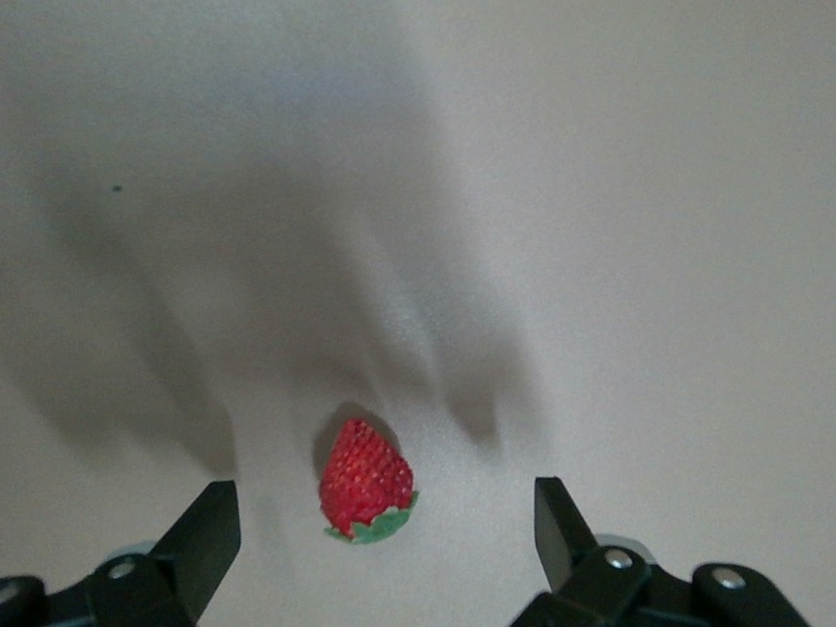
Straight-line range from the fingertips to the strawberry: 1.9cm.
